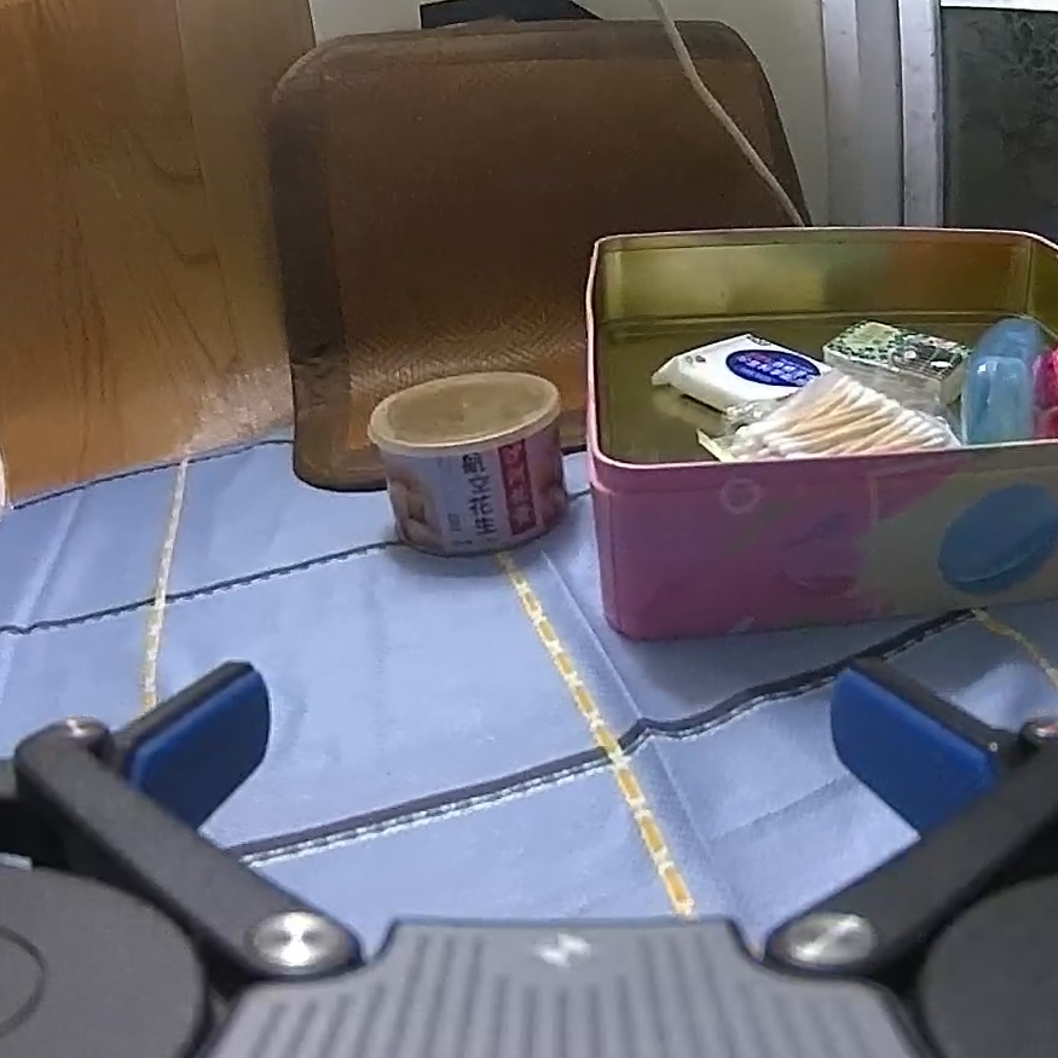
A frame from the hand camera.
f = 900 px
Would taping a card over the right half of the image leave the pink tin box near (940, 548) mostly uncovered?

no

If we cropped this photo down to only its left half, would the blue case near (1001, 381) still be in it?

no

